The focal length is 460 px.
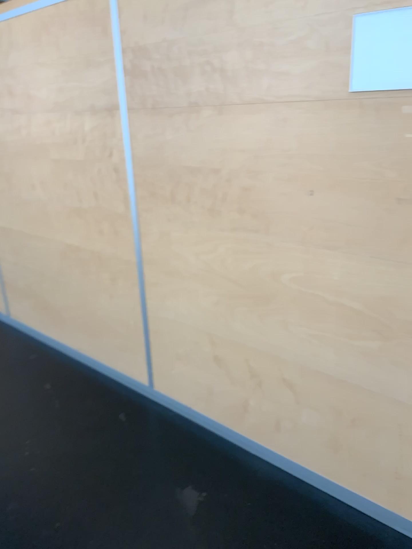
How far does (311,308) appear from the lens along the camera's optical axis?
1709 millimetres

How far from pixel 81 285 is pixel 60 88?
1.06 m

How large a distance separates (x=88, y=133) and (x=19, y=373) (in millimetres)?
1612

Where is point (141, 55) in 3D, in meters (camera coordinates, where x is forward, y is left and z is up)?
(1.88, 0.26, 0.87)

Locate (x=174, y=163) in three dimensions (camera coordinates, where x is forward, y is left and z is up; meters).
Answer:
(1.93, 0.13, 0.44)

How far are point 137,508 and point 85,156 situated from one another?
1.62m

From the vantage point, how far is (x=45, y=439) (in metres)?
2.32

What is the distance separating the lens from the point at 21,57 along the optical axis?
7.92 ft

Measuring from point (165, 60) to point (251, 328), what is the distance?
113 cm

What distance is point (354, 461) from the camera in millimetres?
1780

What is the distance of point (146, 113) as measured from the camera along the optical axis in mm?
1949

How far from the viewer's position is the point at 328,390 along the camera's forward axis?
176 cm

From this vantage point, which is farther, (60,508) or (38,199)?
(38,199)

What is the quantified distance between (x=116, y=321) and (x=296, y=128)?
58.8 inches

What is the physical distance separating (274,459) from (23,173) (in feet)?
6.78

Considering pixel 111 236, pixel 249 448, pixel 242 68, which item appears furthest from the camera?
pixel 111 236

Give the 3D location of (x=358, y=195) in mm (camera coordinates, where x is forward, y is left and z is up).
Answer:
(1464, -487, 233)

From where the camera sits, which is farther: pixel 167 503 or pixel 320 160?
pixel 167 503

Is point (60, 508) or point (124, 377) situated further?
point (124, 377)

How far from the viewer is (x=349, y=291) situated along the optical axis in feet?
5.20

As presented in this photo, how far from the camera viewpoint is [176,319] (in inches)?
87.2

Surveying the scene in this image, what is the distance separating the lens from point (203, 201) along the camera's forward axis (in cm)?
189

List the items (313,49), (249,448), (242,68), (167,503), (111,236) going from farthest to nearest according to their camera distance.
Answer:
(111,236), (249,448), (167,503), (242,68), (313,49)
